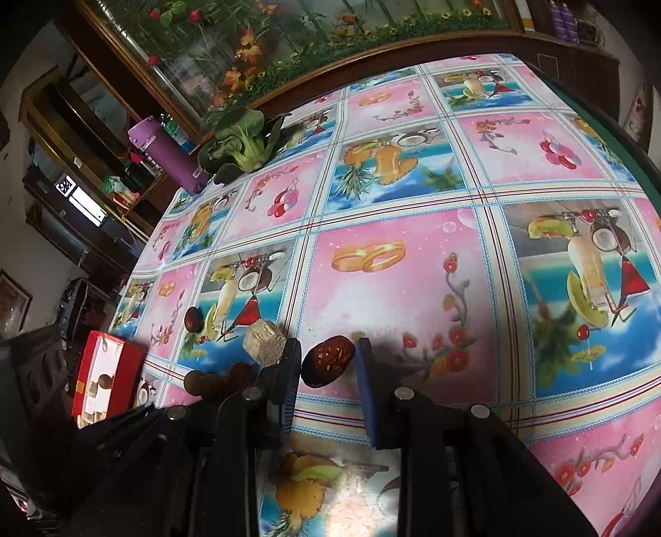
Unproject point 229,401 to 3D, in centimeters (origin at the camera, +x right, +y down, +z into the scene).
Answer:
(-3.2, 4.0, 7.3)

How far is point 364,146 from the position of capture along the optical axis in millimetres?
255

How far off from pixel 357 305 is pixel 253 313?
0.290ft

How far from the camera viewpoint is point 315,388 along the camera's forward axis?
14.0cm

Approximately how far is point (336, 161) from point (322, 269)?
0.14 metres

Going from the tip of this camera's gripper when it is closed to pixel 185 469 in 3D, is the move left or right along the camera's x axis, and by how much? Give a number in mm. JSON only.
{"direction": "left", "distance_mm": 40}

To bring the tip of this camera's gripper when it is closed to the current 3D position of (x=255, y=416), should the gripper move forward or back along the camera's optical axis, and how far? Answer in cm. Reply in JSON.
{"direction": "back", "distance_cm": 5.9}

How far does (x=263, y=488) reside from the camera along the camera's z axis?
0.11m

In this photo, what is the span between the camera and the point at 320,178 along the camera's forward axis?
0.835 feet

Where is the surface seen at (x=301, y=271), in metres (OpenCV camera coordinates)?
(-0.020, -0.006, 0.195)

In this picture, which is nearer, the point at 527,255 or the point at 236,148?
the point at 527,255

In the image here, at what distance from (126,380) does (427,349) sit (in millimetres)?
319

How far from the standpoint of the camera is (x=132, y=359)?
231 mm

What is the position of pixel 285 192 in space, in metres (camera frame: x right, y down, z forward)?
(-0.047, -0.098, 0.274)

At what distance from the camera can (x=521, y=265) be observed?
11.7 cm

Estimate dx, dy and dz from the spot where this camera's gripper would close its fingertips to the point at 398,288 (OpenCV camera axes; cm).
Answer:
(4.2, -3.1, 2.1)

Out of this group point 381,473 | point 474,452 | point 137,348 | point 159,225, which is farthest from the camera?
point 159,225

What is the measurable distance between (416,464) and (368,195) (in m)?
0.20

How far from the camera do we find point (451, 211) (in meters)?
0.16

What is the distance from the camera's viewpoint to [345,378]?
0.445 feet

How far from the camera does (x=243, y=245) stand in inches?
10.07

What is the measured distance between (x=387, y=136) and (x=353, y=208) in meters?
0.12

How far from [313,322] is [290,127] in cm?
38.4

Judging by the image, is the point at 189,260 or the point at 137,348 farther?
the point at 189,260

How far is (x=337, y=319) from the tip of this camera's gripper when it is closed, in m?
0.03

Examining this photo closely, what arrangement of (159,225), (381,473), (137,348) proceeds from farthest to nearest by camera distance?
(159,225) → (137,348) → (381,473)

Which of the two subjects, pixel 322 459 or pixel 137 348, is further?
pixel 137 348
